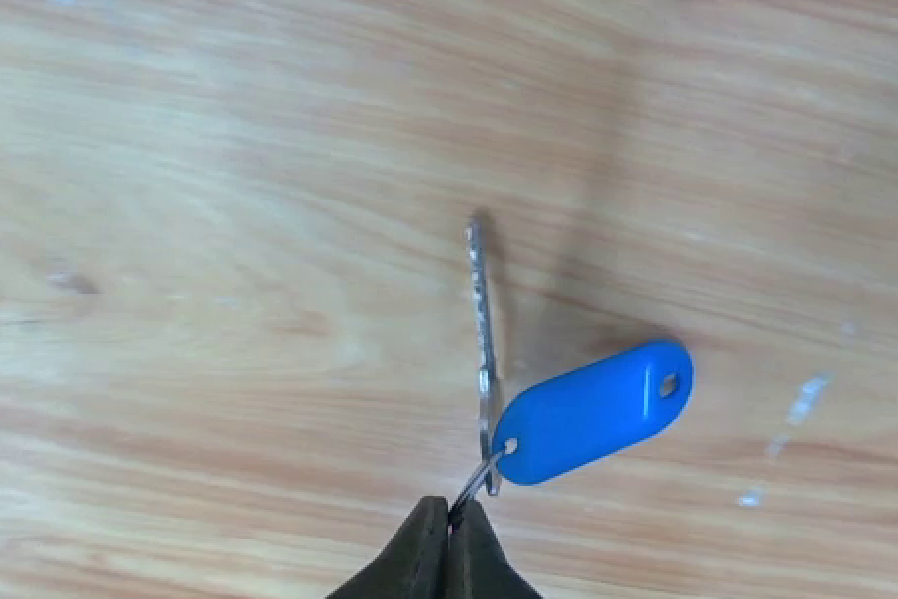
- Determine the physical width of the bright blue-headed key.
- 1.8 cm
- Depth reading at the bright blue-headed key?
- 15.2 cm
